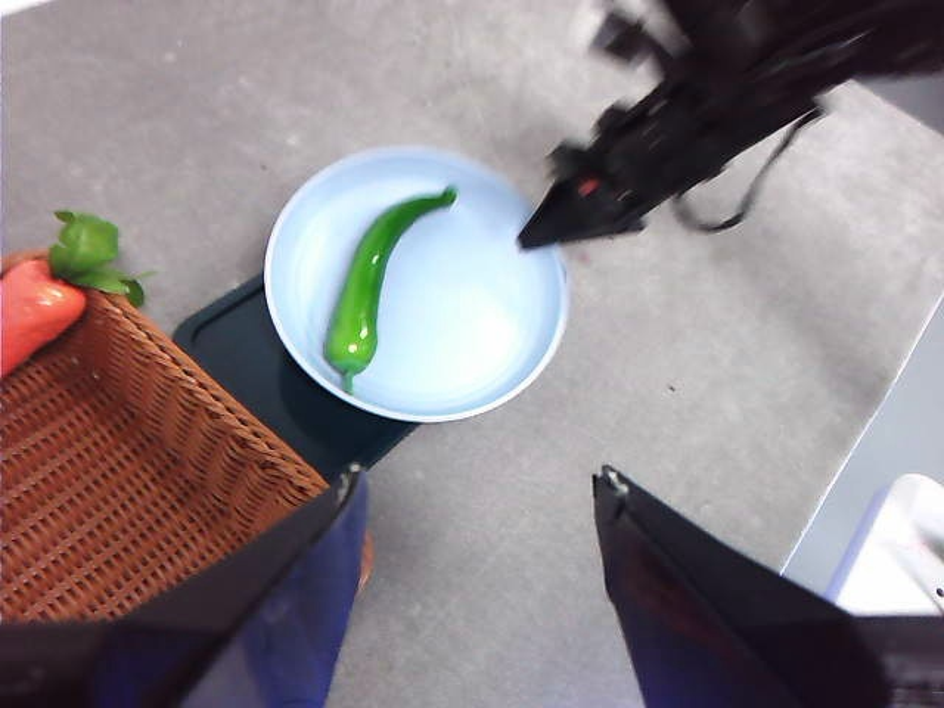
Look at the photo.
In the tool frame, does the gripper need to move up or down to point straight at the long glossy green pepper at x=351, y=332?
It's down in the gripper's frame.

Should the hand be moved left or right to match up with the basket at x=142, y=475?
I'm going with left.

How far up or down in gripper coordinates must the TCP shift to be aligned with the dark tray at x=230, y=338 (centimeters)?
Go 7.8 cm down.

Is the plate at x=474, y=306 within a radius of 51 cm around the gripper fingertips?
Yes

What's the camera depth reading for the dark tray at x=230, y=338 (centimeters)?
45.7 cm.

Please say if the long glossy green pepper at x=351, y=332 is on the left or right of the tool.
Hmm, left.

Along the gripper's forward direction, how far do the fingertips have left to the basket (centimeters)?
Approx. 22.6 cm.

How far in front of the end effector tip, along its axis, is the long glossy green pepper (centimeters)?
About 29.1 cm.

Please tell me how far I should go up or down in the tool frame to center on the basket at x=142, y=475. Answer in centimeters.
Shift 13.0 cm down.

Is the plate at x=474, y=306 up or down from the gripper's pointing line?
It's down in the gripper's frame.

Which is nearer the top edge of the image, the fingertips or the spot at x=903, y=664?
The fingertips are closer to the top edge than the spot at x=903, y=664.

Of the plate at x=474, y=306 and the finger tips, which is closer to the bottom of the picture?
The finger tips are closer to the bottom edge than the plate at x=474, y=306.

